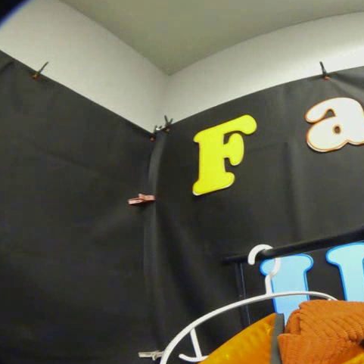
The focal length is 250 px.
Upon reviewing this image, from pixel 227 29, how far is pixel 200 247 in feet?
5.984

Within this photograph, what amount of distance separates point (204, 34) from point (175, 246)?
1.799 meters

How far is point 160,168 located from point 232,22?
144.9cm

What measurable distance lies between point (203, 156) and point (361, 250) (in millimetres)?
716

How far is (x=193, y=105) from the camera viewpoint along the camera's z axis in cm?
170.5

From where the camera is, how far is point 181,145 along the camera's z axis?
1130 mm

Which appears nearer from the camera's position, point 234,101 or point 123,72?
point 234,101

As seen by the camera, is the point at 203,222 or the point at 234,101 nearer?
the point at 203,222

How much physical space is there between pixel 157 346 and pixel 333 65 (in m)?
1.528

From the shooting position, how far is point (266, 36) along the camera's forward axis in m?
1.597

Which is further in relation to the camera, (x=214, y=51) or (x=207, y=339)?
(x=214, y=51)

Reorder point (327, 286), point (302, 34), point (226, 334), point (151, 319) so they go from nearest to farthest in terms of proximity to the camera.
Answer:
1. point (327, 286)
2. point (226, 334)
3. point (151, 319)
4. point (302, 34)

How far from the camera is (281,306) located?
55.0 cm

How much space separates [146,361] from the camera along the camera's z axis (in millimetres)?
715

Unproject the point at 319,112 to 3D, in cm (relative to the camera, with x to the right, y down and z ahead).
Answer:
(45.6, -29.3, 71.8)

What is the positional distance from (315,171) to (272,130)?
261mm

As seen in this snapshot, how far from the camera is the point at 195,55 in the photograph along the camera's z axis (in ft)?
6.185

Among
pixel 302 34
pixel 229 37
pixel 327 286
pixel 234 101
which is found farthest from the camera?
pixel 229 37

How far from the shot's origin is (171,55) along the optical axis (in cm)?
189.4

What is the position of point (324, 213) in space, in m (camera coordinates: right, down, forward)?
(0.396, 0.099, 0.586)

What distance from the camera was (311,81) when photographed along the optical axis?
80.5 cm

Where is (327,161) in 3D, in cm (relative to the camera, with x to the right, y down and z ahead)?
(43.6, -7.9, 63.6)

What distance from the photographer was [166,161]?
115.5 cm
